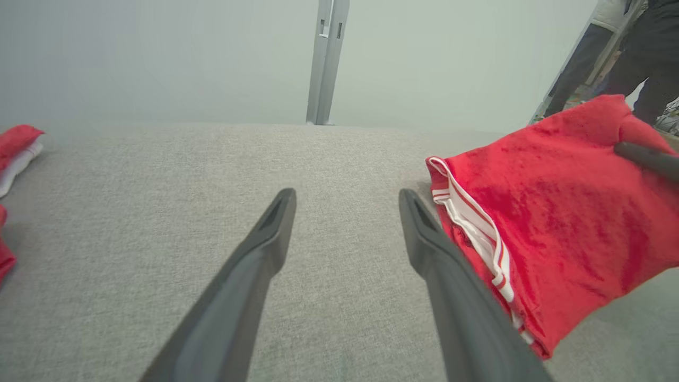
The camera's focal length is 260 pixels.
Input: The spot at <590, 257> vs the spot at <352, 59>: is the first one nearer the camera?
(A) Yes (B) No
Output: A
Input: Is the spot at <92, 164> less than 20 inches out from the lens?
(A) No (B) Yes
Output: B
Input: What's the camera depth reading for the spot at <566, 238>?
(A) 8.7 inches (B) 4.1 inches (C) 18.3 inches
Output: A
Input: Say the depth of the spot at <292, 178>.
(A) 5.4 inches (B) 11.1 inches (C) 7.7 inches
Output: B
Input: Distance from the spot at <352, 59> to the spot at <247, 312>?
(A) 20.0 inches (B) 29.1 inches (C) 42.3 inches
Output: B
